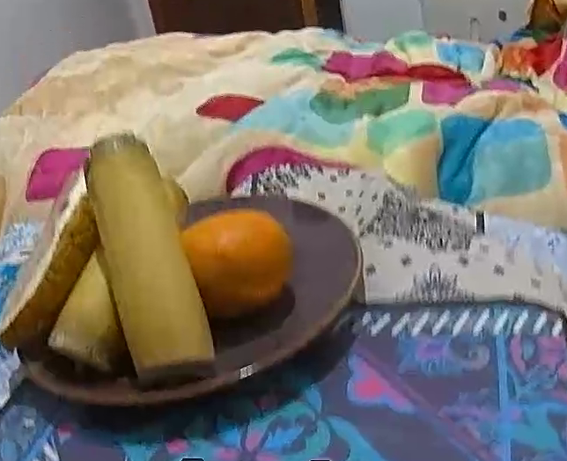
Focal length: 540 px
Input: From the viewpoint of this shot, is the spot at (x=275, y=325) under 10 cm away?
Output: No.
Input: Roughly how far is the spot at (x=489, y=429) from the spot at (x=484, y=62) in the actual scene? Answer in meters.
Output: I get 0.885 m.
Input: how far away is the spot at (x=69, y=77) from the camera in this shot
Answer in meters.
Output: I'd estimate 0.796 m.
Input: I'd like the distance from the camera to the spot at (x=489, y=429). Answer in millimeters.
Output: 196 mm or so.
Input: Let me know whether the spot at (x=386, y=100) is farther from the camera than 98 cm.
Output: No.
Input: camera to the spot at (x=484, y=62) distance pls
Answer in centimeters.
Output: Somewhere near 93.3 cm.
